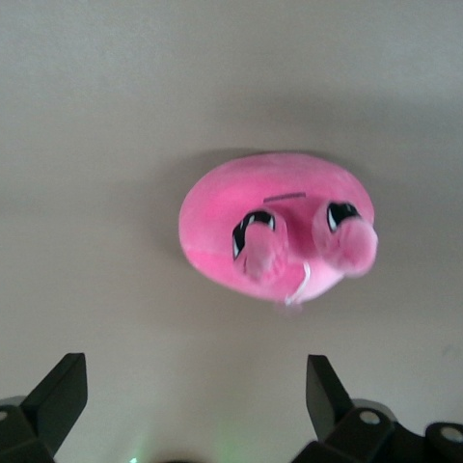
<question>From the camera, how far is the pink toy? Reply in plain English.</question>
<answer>About 26.8 cm from the camera.</answer>
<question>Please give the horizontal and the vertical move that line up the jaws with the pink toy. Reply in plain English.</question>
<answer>Shift it 5.0 cm right and 6.0 cm up.</answer>
